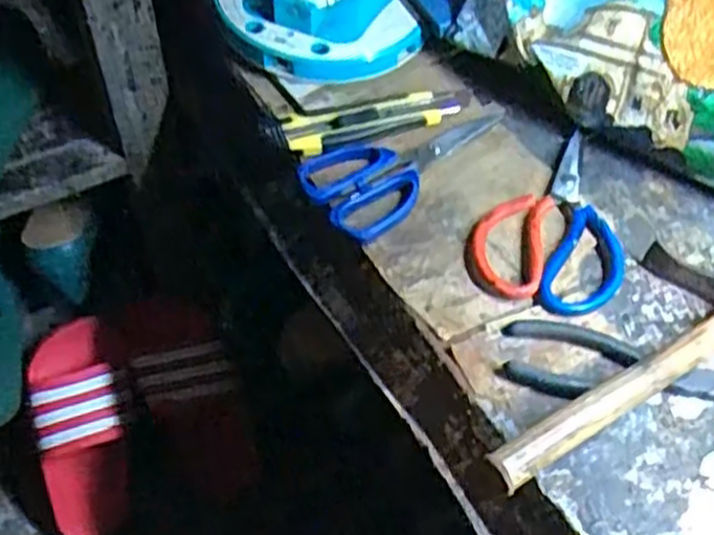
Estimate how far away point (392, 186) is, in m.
0.608
